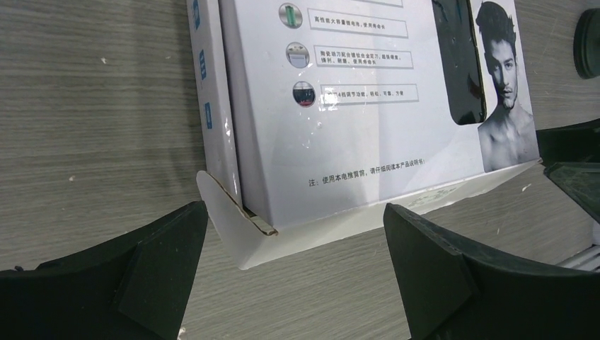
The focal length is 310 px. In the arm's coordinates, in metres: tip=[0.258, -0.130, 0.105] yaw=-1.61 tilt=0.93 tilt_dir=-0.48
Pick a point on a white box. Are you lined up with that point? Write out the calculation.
White box: pixel (342, 137)
Where the gripper would land, going straight down: (293, 208)
Offset right in the image ≈ 0.028 m
Offset up in the image ≈ 0.035 m
Image right, in the arm's axes = (cos(yaw), sin(yaw)) = (cos(-1.61), sin(-1.61)) = (-0.039, -0.999)
Image up, in the arm's axes = (-sin(yaw), cos(yaw)) = (0.999, -0.039)
Move = offset right × image right + offset up × image up = 0.028 × (-0.039, -0.999) + 0.035 × (0.999, -0.039) = (0.034, -0.029) m
Goal = tip + move = (0.258, -0.130) + (0.034, -0.029) = (0.292, -0.159) m
Length of the move = √(0.034² + (-0.029)²) = 0.045 m
Lined up (within 0.02 m)? 0.045 ≥ 0.02, so no
